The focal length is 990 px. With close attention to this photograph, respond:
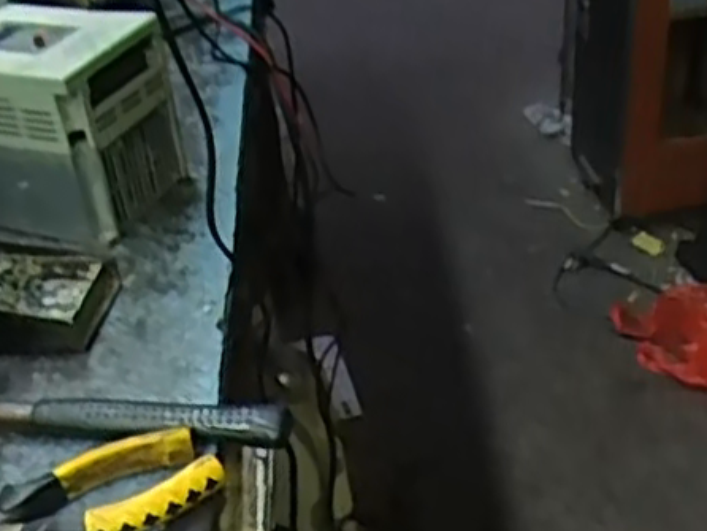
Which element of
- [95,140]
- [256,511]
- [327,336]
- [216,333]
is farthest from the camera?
[327,336]

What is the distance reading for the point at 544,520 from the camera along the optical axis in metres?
1.45

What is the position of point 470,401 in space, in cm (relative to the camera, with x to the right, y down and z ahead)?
(20.8, 24.4, 175.4)

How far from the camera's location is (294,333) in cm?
164.6

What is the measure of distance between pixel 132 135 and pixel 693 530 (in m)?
1.08

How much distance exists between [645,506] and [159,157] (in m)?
1.04

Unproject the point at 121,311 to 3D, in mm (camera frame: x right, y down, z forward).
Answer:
(-135, 27, 576)

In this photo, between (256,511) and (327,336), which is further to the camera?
(327,336)

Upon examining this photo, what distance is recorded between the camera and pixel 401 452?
58.96 inches

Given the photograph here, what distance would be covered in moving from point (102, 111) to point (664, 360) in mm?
1318

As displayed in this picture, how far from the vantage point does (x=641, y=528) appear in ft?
4.65

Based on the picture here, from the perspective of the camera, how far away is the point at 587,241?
2.05 meters

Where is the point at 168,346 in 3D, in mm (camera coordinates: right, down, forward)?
(-102, 45, 546)

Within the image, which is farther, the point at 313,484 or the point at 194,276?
the point at 313,484

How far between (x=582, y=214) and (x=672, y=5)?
46.7 cm

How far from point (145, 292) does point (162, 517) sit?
193mm

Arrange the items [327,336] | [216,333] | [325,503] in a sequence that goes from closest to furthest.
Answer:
[216,333], [325,503], [327,336]

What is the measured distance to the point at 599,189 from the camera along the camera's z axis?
86.64 inches

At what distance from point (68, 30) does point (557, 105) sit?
6.911 ft

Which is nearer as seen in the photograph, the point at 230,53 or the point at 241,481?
the point at 241,481

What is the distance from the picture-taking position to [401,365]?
1700mm

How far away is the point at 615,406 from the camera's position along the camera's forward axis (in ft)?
5.07

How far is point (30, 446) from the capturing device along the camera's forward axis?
1.605 feet
